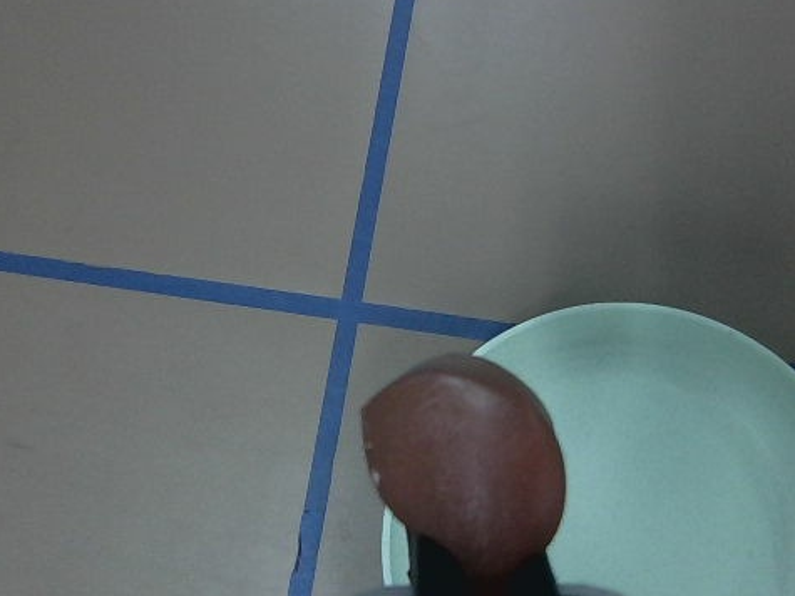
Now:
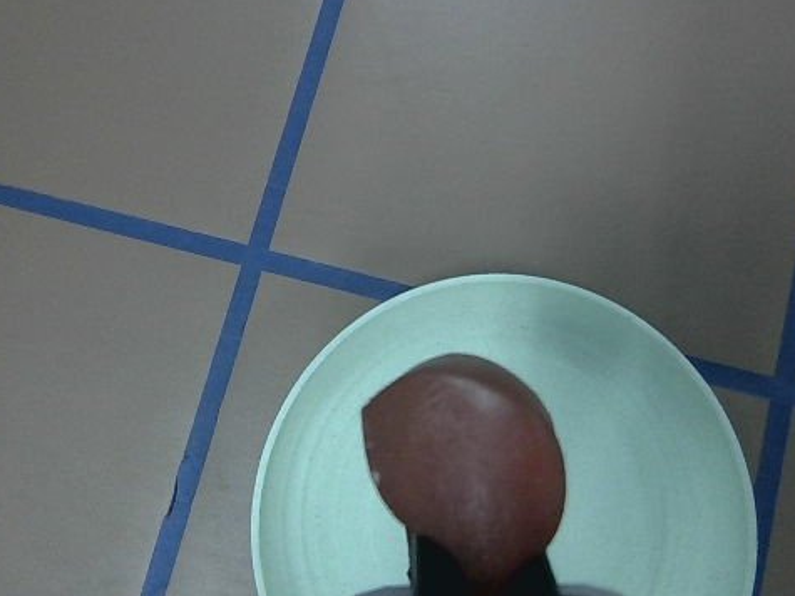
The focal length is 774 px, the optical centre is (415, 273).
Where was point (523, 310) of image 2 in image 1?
[620, 337]
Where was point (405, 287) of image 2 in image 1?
[505, 325]
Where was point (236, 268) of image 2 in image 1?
[333, 323]
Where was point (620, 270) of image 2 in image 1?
[708, 285]
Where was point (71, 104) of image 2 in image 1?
[156, 182]
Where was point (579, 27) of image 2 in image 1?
[638, 51]
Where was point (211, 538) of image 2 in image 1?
[340, 588]
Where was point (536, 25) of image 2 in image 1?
[595, 55]
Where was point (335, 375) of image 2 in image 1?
hidden
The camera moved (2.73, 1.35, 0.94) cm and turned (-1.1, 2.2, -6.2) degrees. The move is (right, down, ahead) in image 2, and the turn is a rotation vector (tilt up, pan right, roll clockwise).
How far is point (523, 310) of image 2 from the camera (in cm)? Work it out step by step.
Match in image 1: (620, 337)
Lens distortion: small
With the camera's turn undone = (620, 337) rotated by (1.1, -2.2, 6.2) degrees = (581, 341)
Parallax in x = 581 - 523 = 58 px
Pixels from centre = 581 - 415 = 166 px
Depth = (focal length · move right - pixels from centre · move ahead) / parallax = (774 · 2.73 - 166 · 0.94) / 58 = (2113.02 - 156.04) / 58 = 1956.98 / 58 = 33.7 cm
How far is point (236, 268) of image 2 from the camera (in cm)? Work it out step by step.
Match in image 1: (333, 323)
Lens distortion: small
With the camera's turn undone = (333, 323) rotated by (1.1, -2.2, 6.2) degrees = (299, 298)
Parallax in x = 299 - 236 = 63 px
Pixels from centre = 299 - 415 = -116 px
Depth = (focal length · move right - pixels from centre · move ahead) / parallax = (774 · 2.73 - (-116) · 0.94) / 63 = (2113.02 - (-109.04)) / 63 = 2222.06 / 63 = 35.3 cm
